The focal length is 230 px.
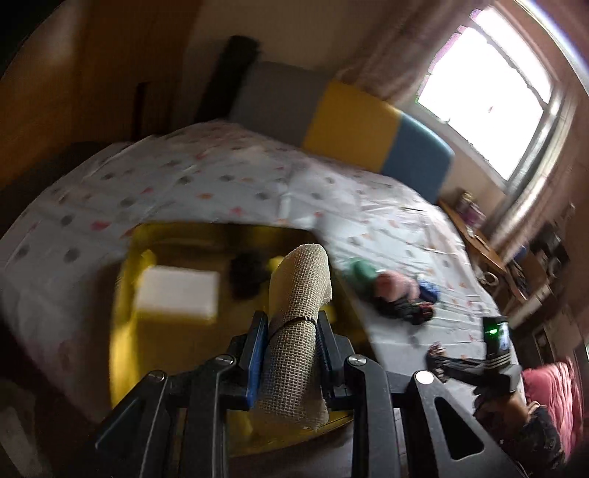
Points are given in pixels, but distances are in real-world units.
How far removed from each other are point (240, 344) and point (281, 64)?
1156mm

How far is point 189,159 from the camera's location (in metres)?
0.504

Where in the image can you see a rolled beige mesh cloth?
(298, 294)

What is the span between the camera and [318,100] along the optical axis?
82.7cm

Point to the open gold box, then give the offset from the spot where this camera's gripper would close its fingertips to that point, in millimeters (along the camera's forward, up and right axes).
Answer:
[125, 331], offset (62, -48, -181)

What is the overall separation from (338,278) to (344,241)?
185 millimetres

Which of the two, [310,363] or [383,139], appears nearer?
[310,363]

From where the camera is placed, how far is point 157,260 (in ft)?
0.934

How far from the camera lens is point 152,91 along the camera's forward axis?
0.786 meters

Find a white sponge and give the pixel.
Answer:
[177, 294]

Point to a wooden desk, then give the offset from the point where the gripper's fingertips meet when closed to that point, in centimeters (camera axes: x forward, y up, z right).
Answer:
(482, 250), offset (78.6, 7.0, 106.6)

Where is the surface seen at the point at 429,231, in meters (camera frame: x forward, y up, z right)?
(0.669, 0.089, 0.481)

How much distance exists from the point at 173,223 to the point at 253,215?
174 millimetres

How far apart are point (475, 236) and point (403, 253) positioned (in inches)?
37.48

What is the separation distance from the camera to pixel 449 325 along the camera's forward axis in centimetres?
41.8

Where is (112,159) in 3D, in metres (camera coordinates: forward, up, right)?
(0.417, 0.256, -0.463)

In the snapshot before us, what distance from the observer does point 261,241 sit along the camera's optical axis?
1.141ft

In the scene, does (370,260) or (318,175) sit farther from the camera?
(318,175)

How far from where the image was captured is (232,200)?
0.436 metres

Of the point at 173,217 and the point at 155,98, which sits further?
the point at 155,98

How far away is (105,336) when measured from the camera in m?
0.187
